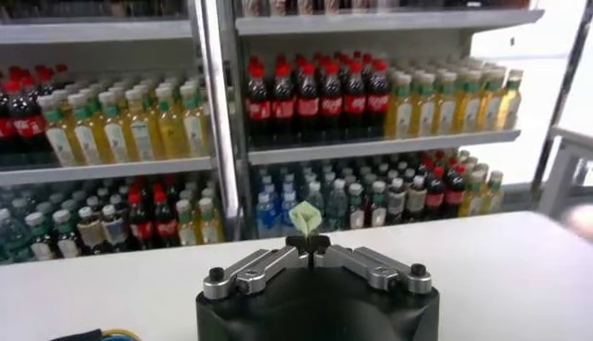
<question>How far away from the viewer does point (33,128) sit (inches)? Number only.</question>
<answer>32.1</answer>
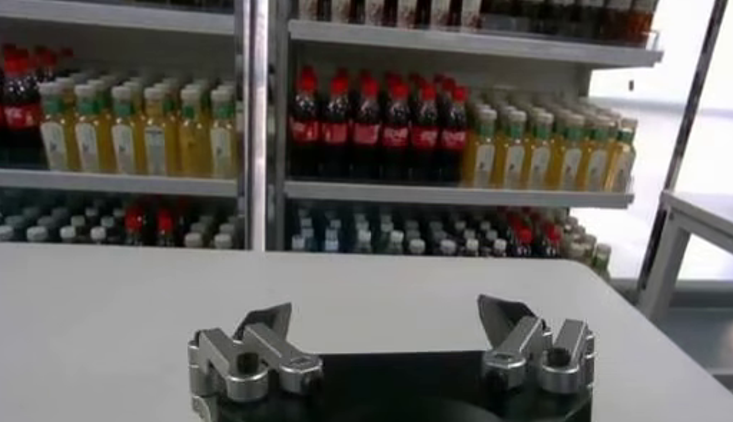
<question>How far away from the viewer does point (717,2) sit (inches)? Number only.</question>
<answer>38.9</answer>
